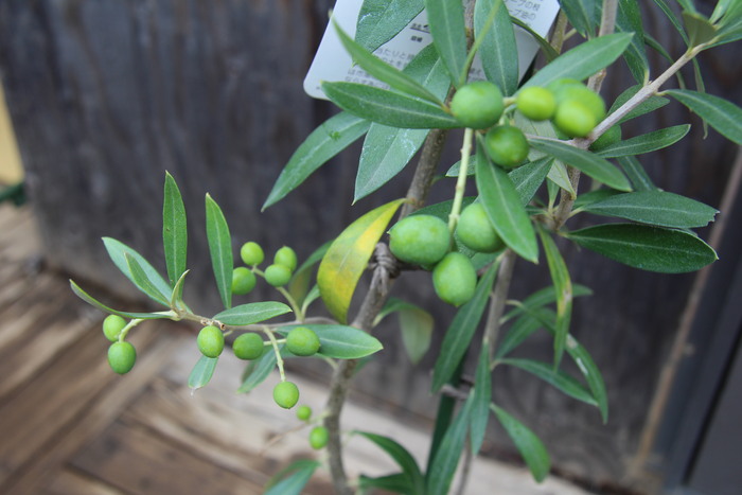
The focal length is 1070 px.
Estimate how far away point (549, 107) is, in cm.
27.6
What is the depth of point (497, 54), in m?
0.342
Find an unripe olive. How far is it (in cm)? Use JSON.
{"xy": [420, 240], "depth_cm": 30.3}
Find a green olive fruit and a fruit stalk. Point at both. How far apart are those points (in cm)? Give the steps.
Green olive fruit: at (477, 105), depth ≈ 28.4 cm
Fruit stalk: at (461, 180), depth ≈ 30.3 cm
Difference across the image ≈ 1.9 cm
Depth difference = 30.3 - 28.4 = 1.9 cm
Total distance = √(difference across the image² + depth difference²) = √(1.9² + 1.9²) = 2.7 cm
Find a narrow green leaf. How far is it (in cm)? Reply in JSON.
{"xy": [394, 139], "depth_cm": 36.0}
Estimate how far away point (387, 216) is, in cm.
37.6
